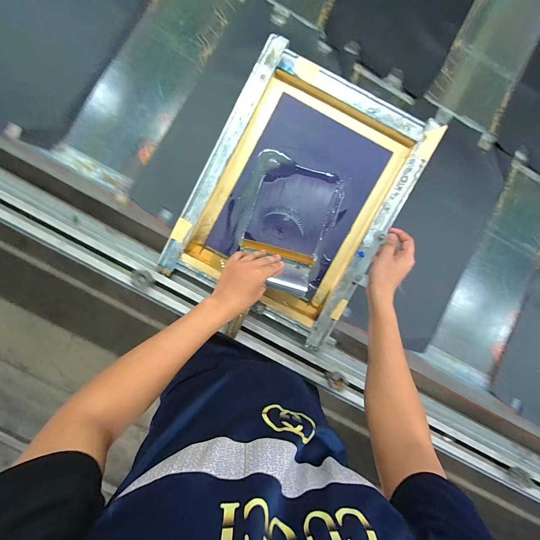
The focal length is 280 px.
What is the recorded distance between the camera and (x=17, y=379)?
1.33 meters

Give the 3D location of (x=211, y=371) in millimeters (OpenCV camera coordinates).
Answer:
(-111, 193, 524)

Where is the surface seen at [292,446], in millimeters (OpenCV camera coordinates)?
(21, 170, 265)

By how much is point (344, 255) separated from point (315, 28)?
57.6 cm

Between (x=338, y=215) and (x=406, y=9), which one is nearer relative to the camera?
(x=338, y=215)

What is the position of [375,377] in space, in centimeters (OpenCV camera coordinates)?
(17.3, 17.7, 45.3)

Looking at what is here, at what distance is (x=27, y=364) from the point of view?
1.31m

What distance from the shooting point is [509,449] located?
2.136 feet

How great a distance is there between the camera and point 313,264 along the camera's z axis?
0.61 metres

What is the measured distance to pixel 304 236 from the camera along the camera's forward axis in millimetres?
607

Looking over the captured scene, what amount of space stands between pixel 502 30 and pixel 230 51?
781mm

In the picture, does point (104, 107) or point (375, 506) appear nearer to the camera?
point (375, 506)

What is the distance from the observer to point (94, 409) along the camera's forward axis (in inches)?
12.26

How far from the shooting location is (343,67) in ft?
2.24

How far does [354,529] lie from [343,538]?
0.01 m

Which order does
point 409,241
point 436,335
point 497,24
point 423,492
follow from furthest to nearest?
point 497,24
point 436,335
point 409,241
point 423,492

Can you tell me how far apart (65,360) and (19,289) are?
1.418 ft

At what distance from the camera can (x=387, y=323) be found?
1.570ft

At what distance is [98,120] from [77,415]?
0.61 meters

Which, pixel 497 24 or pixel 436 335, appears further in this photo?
pixel 497 24

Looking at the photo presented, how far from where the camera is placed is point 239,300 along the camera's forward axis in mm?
457

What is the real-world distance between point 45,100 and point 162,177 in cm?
29.8

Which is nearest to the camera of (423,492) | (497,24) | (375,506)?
(375,506)
